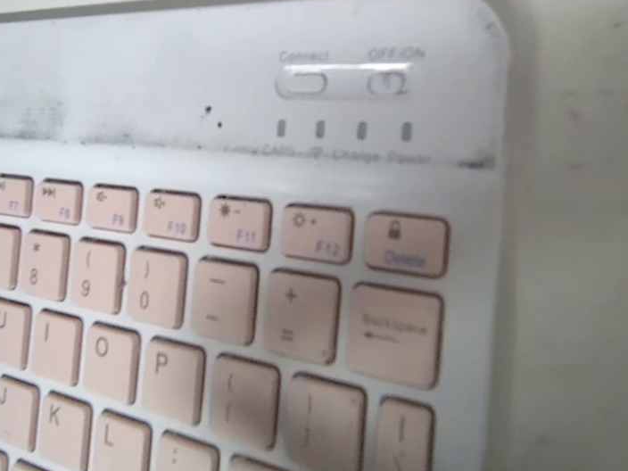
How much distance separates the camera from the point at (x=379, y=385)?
10.8 centimeters
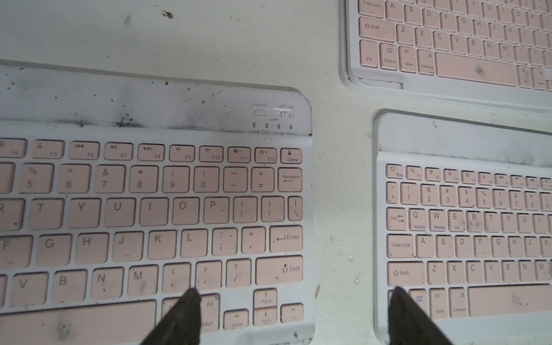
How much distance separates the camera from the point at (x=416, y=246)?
19.3 centimeters
